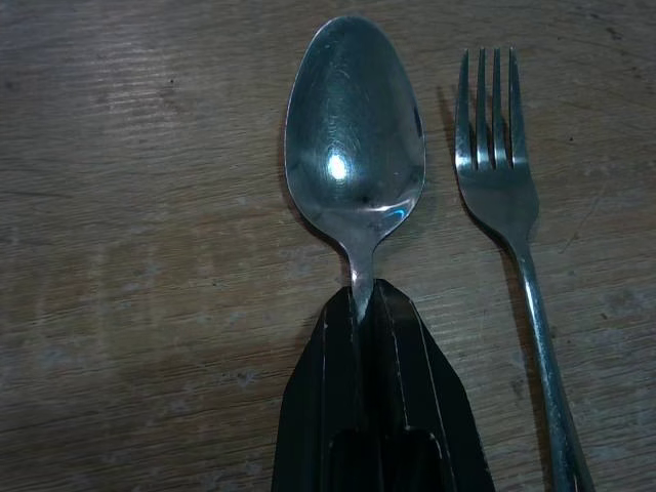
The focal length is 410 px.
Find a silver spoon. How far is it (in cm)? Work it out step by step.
Pixel: (353, 154)
Endpoints: (284, 169), (424, 169)
Size in pixels = 424 − 284 = 140 px
Actual size ≈ 3.8 cm
Depth = focal length × actual size / size in pixels = 410 × 3.8 / 140 = 11.1 cm
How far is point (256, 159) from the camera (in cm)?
12.3
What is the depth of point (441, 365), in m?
0.076
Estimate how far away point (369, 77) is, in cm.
11.4
